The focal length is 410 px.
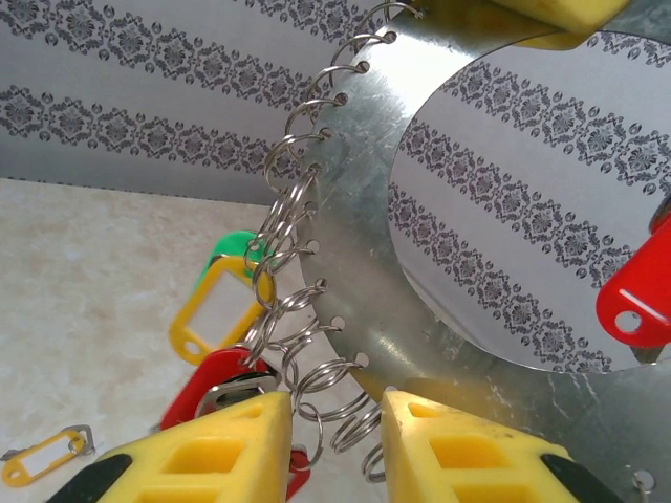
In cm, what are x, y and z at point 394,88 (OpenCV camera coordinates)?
(1.7, -4.7, 11.6)

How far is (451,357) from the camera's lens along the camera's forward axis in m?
0.104

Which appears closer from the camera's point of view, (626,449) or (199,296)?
(626,449)

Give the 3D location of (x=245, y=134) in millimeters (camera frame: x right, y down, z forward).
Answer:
(-163, -219, 745)

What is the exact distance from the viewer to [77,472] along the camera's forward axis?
0.952ft

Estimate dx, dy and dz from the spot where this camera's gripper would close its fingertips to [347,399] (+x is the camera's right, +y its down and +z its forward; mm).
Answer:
(12, 121, 355)

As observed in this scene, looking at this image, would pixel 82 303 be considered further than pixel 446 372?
Yes

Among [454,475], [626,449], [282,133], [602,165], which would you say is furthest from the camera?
[282,133]

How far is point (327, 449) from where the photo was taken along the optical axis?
0.386 meters

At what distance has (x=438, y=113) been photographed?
2.543ft

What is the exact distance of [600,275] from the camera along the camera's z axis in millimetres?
559

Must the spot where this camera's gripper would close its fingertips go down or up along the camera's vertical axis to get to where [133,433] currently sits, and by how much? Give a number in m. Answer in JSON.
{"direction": "down", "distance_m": 0.107}

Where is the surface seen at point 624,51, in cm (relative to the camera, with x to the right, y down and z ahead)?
(38.6, -27.3, 54.5)

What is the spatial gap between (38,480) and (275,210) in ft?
0.949

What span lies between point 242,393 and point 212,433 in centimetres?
5.2

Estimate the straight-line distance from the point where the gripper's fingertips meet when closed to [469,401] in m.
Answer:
0.033

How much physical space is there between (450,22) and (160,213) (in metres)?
0.582

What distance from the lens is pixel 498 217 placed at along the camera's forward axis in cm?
67.7

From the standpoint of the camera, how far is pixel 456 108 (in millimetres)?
745

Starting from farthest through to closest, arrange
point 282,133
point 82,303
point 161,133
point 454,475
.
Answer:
point 282,133 → point 161,133 → point 82,303 → point 454,475

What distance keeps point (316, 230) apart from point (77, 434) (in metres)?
0.301

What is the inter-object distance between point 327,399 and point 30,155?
54.8cm

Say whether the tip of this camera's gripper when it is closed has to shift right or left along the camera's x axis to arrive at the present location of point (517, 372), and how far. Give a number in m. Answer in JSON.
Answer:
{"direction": "right", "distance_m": 0.043}

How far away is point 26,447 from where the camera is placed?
288 mm

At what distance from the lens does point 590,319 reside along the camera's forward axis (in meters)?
0.565

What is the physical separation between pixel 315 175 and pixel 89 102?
618mm

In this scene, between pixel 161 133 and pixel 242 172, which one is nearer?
pixel 161 133
